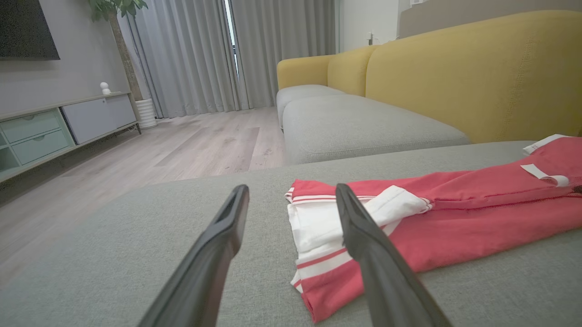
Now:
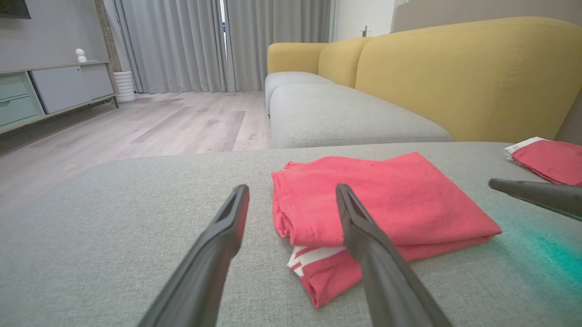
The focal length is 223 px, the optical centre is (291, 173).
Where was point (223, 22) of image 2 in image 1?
[233, 44]
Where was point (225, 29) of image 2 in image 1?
[236, 51]
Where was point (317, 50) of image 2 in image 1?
[324, 62]
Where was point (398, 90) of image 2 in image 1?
[410, 95]
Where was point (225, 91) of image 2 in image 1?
[239, 109]
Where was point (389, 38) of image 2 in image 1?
[396, 44]
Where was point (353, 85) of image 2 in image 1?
[364, 94]
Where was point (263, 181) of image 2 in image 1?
[280, 200]
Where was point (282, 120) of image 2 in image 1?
[295, 135]
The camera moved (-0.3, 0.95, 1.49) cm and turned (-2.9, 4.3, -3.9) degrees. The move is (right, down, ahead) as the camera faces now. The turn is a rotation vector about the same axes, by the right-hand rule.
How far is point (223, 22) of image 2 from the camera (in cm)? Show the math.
Match in image 1: (233, 44)
Lens distortion: small
Corrected for the turn = (233, 44) rotated by (2.9, -4.3, 3.9) degrees = (222, 21)
Shift in x = 222 - 223 = -1 px, too small to triangulate
Estimated depth ≈ 301.7 cm
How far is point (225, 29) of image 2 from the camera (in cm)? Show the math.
Match in image 1: (236, 51)
Lens distortion: small
Corrected for the turn = (236, 51) rotated by (2.9, -4.3, 3.9) degrees = (225, 29)
Shift in x = 225 - 225 = 0 px, too small to triangulate
Estimated depth ≈ 306.0 cm
